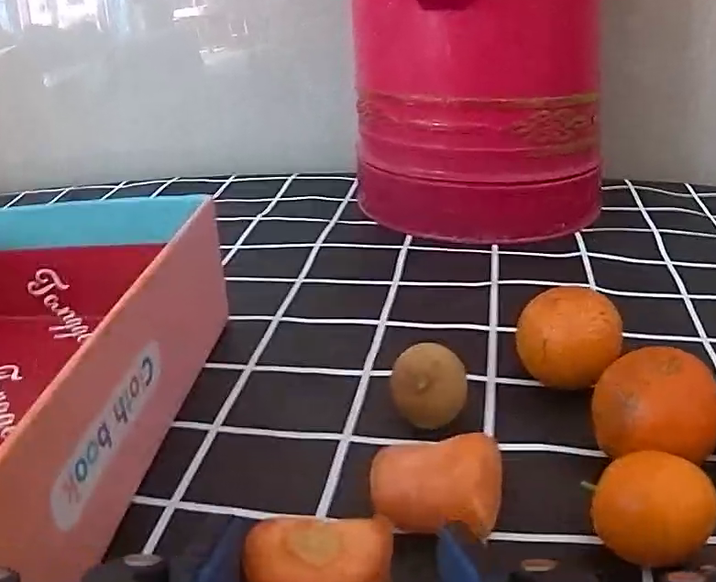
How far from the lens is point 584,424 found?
21.2cm

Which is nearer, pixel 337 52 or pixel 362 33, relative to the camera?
pixel 362 33

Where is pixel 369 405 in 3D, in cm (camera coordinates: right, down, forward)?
(0.4, 3.9, 23.0)

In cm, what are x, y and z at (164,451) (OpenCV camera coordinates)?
(-6.4, 5.2, 21.4)

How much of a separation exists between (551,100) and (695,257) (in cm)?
11.0

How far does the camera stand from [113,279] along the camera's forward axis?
0.938 feet

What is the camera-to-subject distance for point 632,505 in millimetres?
151

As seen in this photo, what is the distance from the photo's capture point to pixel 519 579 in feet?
0.289

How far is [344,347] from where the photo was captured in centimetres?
26.6

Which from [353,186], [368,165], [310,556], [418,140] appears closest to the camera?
[310,556]

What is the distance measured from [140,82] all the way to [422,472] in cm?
42.4

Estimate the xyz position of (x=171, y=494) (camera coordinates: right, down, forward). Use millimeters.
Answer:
(-56, 61, 194)

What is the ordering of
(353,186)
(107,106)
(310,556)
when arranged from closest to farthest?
(310,556) < (353,186) < (107,106)

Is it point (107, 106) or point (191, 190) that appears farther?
point (107, 106)

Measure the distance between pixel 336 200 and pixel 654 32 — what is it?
9.71 inches

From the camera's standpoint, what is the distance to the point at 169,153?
510 millimetres

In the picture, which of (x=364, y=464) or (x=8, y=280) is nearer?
(x=364, y=464)

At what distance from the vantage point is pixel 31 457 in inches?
5.40

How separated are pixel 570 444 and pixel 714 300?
0.437 feet

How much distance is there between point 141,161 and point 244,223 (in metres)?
0.172

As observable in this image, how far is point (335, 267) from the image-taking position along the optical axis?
1.092ft

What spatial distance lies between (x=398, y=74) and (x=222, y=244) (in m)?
0.132

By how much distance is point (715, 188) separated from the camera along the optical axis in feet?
1.397
